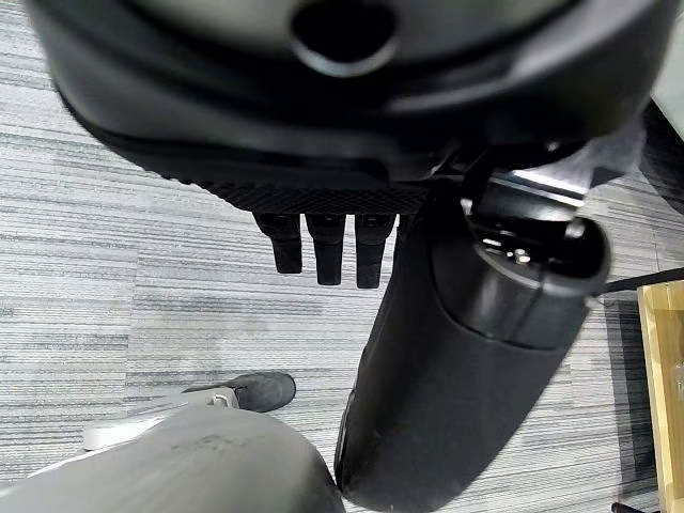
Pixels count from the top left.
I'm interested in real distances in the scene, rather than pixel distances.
Please give distance of the spot at pixel 268,361 from the spot at pixel 43,361. Answer in a sentence.
=> The estimated distance from the spot at pixel 43,361 to the spot at pixel 268,361 is 312 mm.
Could you estimate how far the spot at pixel 649,258 is from the camera? Answer in a sentence.
=> The range from the camera to the spot at pixel 649,258 is 902 mm.
Quick sanity check: the spot at pixel 43,361 more than 1000 mm out from the camera? Answer yes or no.
=> no
Please estimate how far the spot at pixel 649,258 lies from the spot at pixel 213,322. Answer in a sentence.
=> The actual distance between the spot at pixel 649,258 and the spot at pixel 213,322 is close to 1116 mm.
